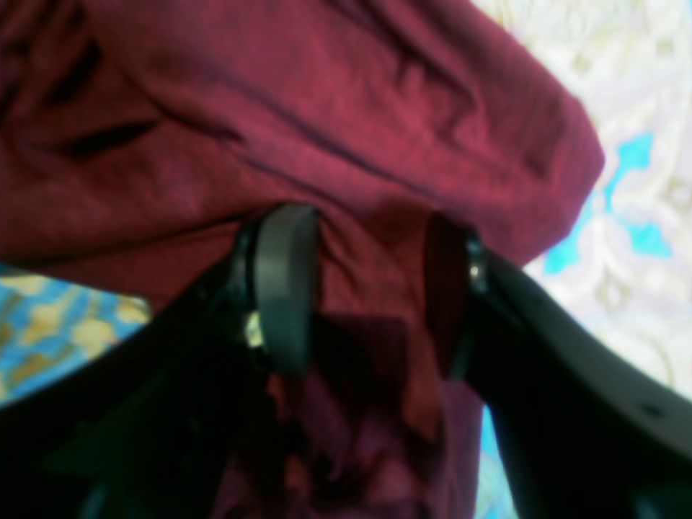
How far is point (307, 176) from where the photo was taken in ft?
0.393

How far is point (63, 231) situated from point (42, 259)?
0.013 meters

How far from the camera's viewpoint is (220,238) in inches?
4.75

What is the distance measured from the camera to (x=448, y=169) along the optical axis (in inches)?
4.77

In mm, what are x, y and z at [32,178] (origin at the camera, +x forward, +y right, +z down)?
(120, -92, -24)

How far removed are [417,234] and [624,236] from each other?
79 millimetres

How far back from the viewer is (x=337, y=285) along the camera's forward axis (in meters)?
0.118

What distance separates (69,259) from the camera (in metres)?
0.122

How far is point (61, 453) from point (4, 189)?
106 millimetres

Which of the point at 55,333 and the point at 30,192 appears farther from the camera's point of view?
the point at 55,333

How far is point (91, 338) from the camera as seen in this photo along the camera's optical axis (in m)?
0.137

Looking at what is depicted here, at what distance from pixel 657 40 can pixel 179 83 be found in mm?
171

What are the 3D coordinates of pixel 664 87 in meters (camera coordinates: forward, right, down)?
(0.140, 0.119, -0.064)

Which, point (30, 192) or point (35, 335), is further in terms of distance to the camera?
point (35, 335)

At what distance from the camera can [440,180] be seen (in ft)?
0.395

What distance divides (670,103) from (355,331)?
0.144 m

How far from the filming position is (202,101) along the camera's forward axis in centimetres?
11.7

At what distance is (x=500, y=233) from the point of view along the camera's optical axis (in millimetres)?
120

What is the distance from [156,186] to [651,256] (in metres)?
0.166

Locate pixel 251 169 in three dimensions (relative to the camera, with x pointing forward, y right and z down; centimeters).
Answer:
(12.0, -2.8, -2.7)
